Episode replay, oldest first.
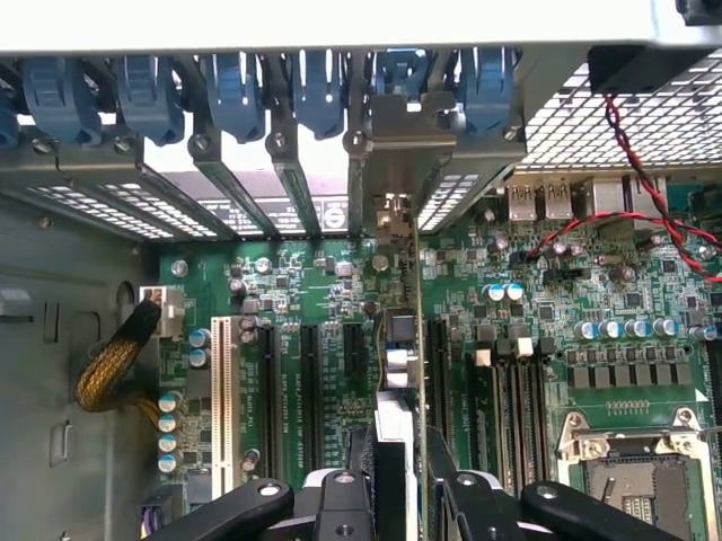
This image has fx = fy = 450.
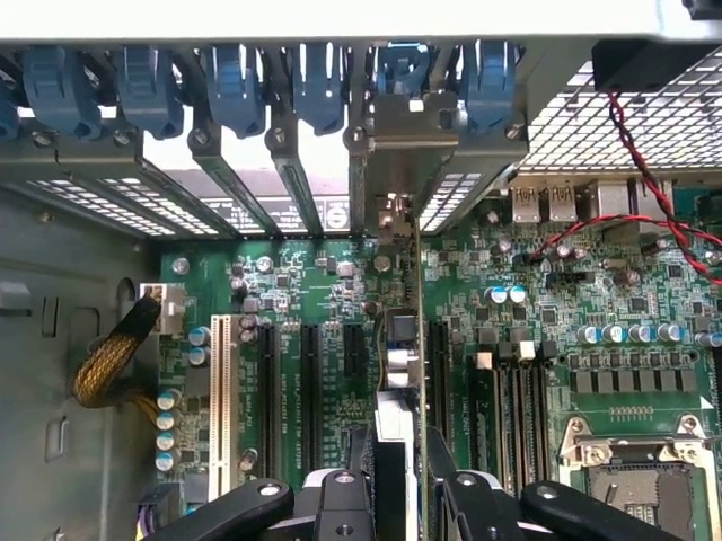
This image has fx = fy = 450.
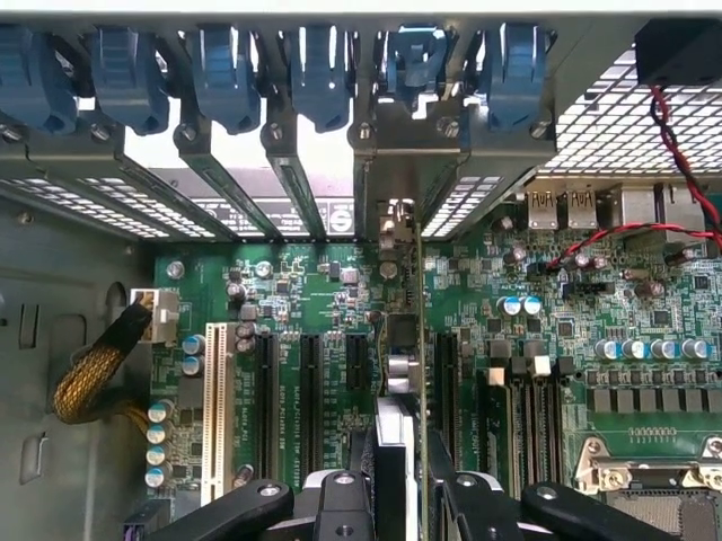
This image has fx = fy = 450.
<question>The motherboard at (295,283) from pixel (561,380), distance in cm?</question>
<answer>12.7 cm</answer>
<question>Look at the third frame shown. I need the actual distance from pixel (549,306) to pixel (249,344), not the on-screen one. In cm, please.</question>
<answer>14.1 cm</answer>
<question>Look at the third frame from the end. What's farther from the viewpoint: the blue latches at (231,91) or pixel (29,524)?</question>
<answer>pixel (29,524)</answer>
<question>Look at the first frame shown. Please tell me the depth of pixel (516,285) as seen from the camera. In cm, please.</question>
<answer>21.9 cm</answer>
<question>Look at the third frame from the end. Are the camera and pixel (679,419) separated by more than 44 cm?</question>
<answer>no</answer>
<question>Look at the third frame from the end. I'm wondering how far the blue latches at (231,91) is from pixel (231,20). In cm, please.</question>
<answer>2.6 cm</answer>
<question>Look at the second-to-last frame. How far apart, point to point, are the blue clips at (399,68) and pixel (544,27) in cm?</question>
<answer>4.0 cm</answer>
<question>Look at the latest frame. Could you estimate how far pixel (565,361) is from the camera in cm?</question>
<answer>18.8 cm</answer>
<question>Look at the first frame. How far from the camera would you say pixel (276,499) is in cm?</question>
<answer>9.6 cm</answer>
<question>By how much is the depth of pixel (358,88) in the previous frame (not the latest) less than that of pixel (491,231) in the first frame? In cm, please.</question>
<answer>11.5 cm</answer>
